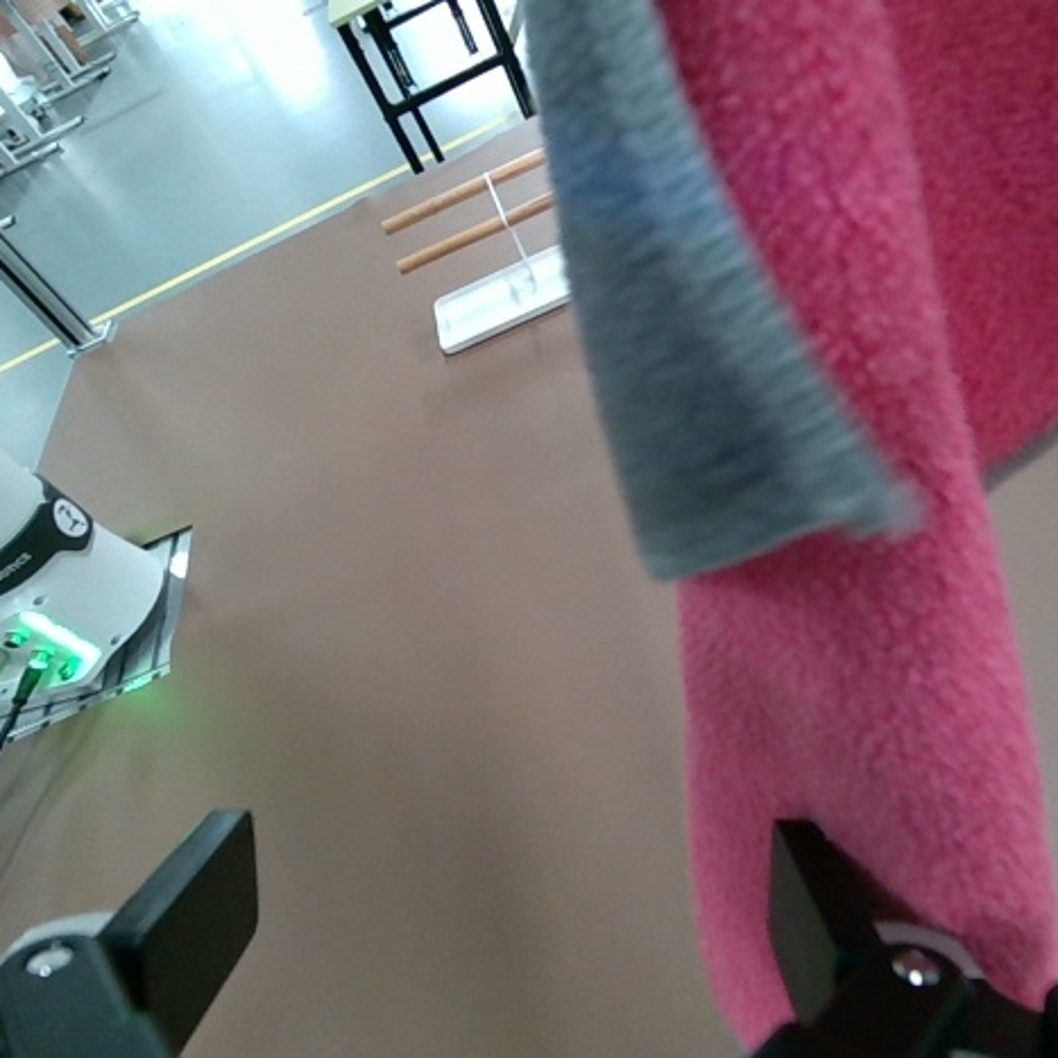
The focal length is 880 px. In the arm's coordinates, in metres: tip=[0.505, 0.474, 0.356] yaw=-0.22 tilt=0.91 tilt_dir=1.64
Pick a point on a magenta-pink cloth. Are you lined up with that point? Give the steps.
Magenta-pink cloth: pixel (997, 175)
Where the gripper would land if it went straight down: below the picture
Gap right in the picture: about 0.104 m
Gap up in the picture: about 0.055 m
Picture right, in the arm's axes = (cos(yaw), sin(yaw)) = (cos(-0.22), sin(-0.22)) = (0.976, -0.218)
Picture up, in the arm's axes = (-sin(yaw), cos(yaw)) = (0.218, 0.976)
Move = gap right * picture right + gap up * picture up = 0.104 * (0.976, -0.218) + 0.055 * (0.218, 0.976) = (0.113, 0.031) m
Target = tip + move = (0.505, 0.474) + (0.113, 0.031) = (0.618, 0.505) m
Distance to move = sqrt(0.113^2 + 0.031^2) = 0.117 m
Lined up (within 0.02 m)? 0.117 >= 0.02, so no
